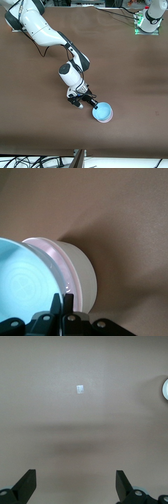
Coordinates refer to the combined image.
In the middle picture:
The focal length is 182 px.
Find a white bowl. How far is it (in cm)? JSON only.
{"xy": [84, 266], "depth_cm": 20.3}
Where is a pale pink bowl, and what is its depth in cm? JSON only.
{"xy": [60, 259], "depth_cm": 17.6}
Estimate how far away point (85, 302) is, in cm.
18.3
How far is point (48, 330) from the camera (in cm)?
10.4
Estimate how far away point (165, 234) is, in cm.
17.0
